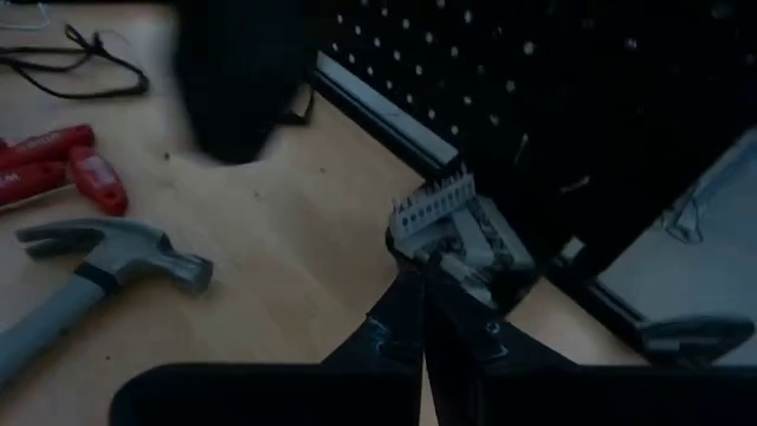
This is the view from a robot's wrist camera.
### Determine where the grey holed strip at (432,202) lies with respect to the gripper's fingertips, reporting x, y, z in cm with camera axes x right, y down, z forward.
[2.5, -2.7, 16.2]

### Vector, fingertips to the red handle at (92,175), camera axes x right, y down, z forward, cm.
[-22.6, -4.8, 17.5]

